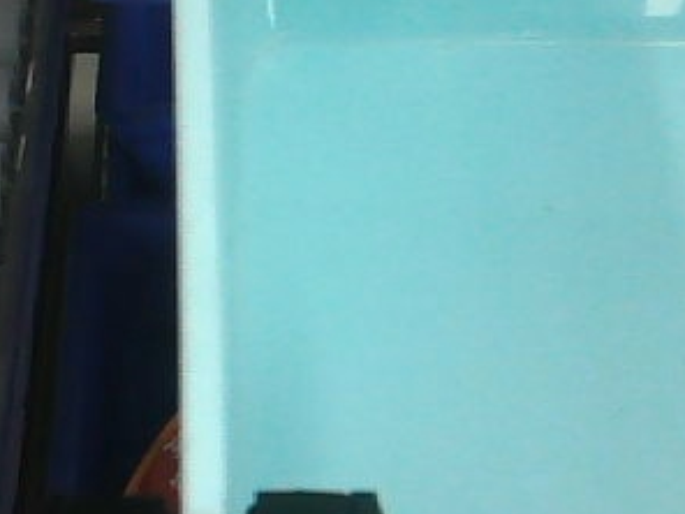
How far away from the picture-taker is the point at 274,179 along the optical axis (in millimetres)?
226

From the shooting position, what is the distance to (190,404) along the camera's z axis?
105 mm

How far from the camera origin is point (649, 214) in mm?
228

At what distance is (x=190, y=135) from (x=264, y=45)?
124 millimetres

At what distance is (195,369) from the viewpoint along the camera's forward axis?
107 millimetres

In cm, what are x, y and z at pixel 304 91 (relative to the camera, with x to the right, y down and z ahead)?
(-0.8, -3.4, 23.3)

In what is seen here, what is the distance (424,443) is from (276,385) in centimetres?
2.8

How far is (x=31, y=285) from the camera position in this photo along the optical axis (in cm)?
40.8

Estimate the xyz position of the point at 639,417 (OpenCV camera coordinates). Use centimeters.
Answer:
(5.2, 2.8, 21.3)

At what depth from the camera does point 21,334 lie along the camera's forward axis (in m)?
0.387

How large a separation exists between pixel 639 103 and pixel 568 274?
41mm

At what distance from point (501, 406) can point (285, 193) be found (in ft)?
0.187

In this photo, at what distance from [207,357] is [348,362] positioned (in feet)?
0.351

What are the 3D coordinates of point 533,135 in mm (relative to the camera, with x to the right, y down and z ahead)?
(37, -24, 231)

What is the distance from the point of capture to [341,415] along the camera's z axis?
8.25 inches

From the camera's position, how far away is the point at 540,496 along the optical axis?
205 mm

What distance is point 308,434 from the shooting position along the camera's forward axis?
20.8cm
